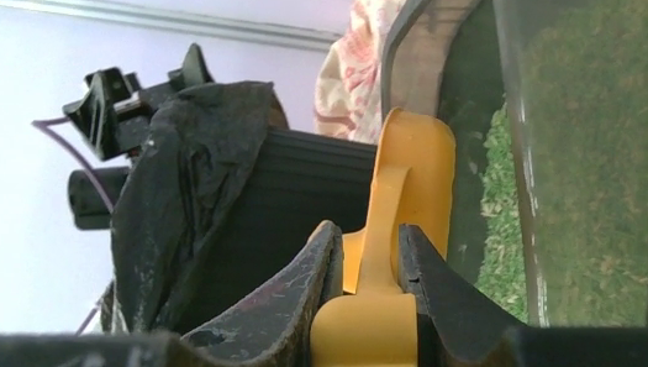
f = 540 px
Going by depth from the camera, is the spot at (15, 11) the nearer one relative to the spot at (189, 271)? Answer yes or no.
no
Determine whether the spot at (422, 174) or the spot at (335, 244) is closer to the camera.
the spot at (335, 244)
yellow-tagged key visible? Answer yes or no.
no
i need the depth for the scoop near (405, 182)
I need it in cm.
19.1 cm
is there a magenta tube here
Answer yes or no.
no
